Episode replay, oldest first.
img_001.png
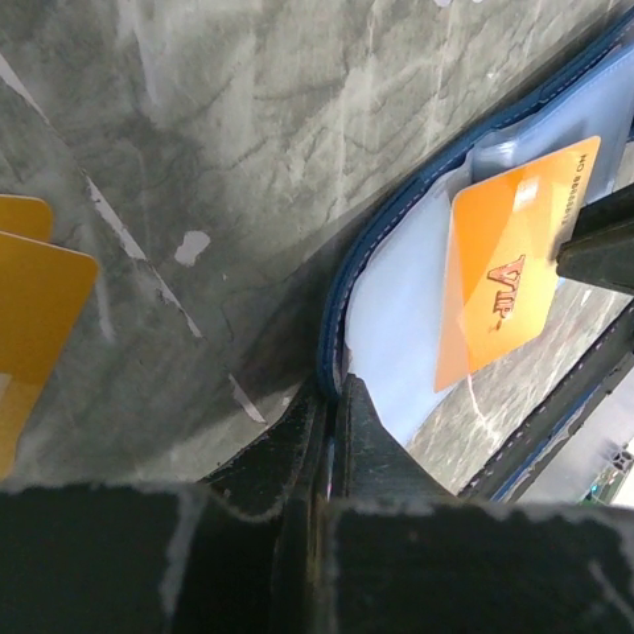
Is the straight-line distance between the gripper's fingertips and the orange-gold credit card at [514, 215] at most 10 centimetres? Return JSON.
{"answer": true}

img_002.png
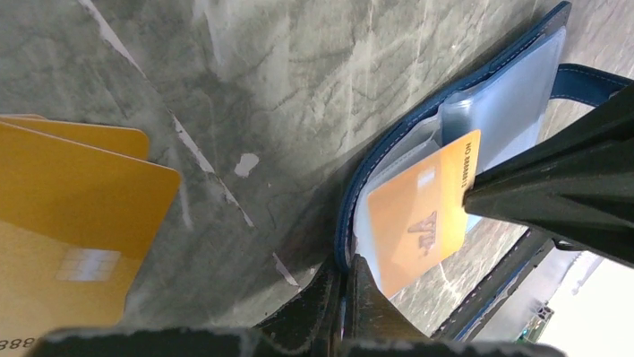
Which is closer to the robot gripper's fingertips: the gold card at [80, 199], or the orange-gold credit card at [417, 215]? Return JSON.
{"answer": "orange-gold credit card"}

